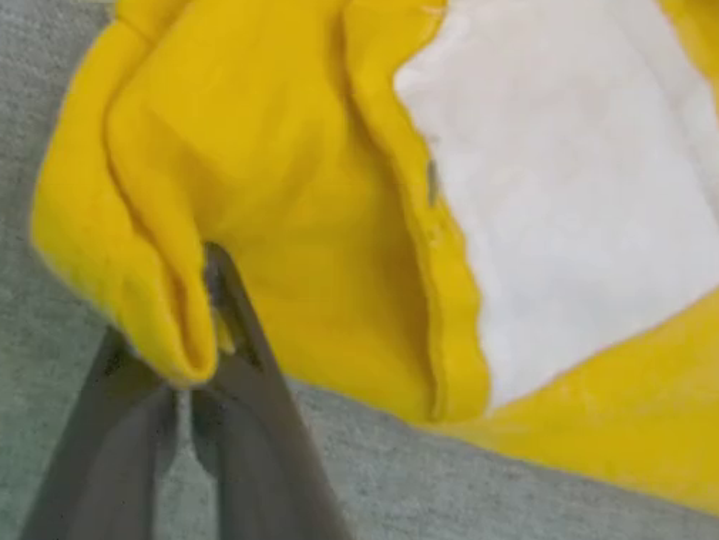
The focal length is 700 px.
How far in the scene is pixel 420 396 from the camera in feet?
0.362

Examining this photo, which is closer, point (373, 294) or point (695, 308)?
point (373, 294)

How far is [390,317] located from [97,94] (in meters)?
0.053

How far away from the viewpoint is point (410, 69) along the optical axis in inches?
4.26

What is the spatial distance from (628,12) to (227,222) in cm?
8.0

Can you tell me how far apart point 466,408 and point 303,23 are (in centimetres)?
6.1

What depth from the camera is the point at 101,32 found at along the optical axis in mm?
96

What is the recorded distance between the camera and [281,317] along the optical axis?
0.342 feet

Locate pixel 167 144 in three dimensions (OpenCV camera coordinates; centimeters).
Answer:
(-2.5, -1.7, 9.0)

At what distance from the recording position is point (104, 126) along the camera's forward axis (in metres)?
0.089

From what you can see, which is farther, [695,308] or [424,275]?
[695,308]

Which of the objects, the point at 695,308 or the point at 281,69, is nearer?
the point at 281,69

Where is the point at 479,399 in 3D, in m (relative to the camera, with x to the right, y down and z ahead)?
(0.016, 0.018, 0.109)

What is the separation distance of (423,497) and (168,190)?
0.213ft

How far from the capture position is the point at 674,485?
137 millimetres

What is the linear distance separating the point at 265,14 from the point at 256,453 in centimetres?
6.4

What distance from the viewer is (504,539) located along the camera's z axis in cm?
12.6

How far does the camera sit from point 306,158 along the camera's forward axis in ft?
0.329

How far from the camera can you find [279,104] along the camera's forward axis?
9.9cm

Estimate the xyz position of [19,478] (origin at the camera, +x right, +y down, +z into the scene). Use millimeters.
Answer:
(-48, 30, 93)

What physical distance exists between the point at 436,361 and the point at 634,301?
3.5 centimetres
